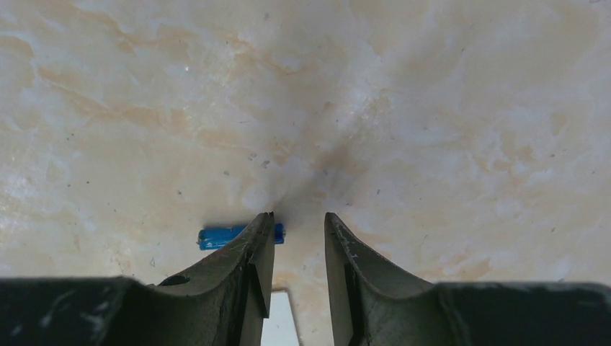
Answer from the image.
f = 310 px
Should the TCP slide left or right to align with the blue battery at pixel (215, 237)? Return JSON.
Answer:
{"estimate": "left"}
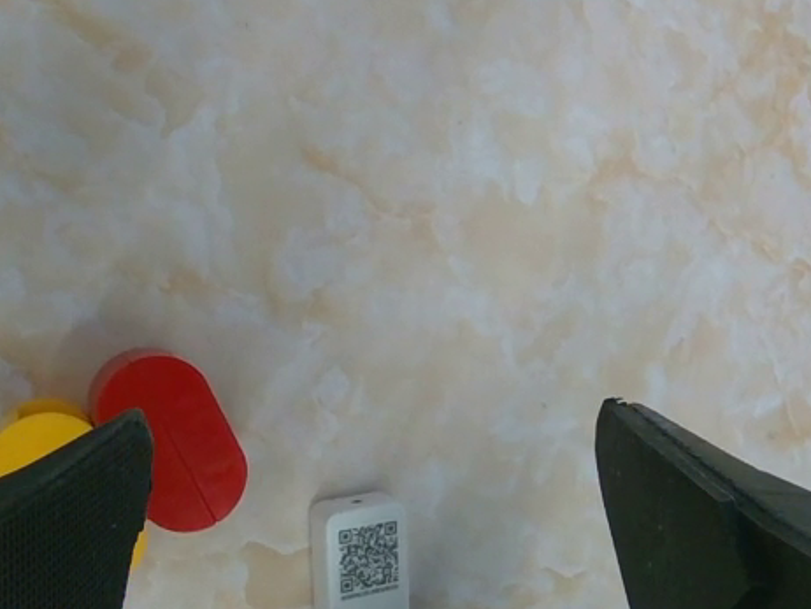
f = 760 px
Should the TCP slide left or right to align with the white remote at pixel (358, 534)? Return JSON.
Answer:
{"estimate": "left"}
